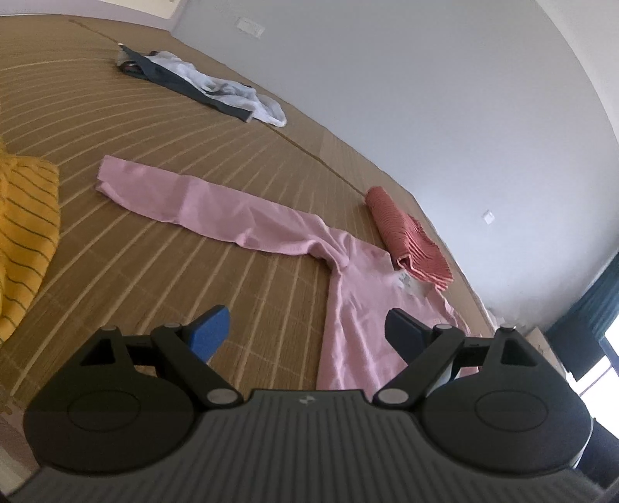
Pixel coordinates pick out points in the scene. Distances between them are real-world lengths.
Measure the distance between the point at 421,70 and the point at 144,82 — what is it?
1.607 metres

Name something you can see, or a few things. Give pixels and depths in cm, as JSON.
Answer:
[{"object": "folded red cloth", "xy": [406, 235], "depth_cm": 63.8}, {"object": "woven mat", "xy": [127, 271], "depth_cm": 22.2}]

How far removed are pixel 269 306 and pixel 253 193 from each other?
0.731 feet

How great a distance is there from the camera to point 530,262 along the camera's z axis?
2.085m

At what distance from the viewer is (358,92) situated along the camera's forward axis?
159.2 centimetres

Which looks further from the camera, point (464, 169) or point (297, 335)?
point (464, 169)

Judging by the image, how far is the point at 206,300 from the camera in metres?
0.258

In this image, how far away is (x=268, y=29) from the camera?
142.9 centimetres

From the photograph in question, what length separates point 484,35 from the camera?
126.9 cm

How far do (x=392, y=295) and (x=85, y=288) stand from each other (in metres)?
0.440

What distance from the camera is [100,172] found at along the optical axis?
0.264m

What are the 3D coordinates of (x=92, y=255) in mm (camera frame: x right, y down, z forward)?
(-192, 8, 203)

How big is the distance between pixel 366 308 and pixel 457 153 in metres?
1.765

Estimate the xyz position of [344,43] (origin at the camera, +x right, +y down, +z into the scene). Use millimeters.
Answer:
(212, -1236, 1448)

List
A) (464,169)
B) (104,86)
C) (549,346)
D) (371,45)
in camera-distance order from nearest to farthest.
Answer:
(104,86) → (371,45) → (464,169) → (549,346)

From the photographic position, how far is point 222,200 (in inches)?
14.67

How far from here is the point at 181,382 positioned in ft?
0.221

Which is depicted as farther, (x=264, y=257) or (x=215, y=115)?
(x=215, y=115)
